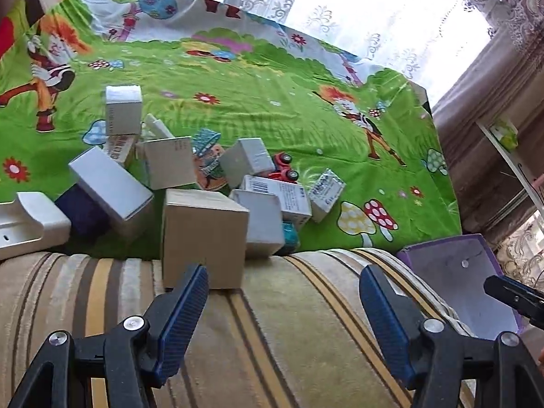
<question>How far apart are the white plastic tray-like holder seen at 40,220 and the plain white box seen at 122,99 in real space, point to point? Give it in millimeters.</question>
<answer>147 millimeters</answer>
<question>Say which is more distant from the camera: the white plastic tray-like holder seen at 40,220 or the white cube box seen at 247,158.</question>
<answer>the white cube box</answer>
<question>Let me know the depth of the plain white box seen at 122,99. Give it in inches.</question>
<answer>9.7 inches</answer>
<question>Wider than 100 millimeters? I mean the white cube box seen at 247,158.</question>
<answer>nope</answer>
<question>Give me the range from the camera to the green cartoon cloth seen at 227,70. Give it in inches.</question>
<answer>19.5 inches</answer>
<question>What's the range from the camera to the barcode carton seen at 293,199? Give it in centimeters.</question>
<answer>28.3 centimeters</answer>
